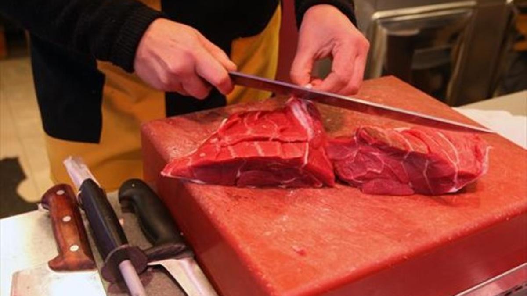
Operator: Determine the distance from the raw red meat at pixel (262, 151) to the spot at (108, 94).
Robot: 0.299 m
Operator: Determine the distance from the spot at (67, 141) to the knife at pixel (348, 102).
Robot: 0.405 m
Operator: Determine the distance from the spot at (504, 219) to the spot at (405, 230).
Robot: 0.114 m
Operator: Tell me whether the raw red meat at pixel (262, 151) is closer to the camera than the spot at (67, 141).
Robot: yes
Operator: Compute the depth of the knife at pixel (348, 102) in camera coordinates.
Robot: 0.924 m
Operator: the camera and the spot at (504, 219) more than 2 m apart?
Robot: no
